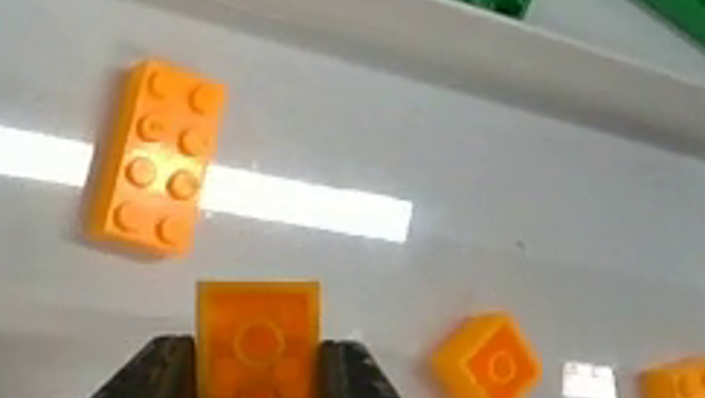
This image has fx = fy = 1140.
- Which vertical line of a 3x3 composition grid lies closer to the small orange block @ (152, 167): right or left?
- left
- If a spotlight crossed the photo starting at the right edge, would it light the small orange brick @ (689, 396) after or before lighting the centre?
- before
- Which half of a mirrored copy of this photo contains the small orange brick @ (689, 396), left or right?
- left
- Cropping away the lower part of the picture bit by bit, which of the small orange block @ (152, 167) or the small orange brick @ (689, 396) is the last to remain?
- the small orange block
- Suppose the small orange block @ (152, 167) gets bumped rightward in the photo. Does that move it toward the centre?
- yes
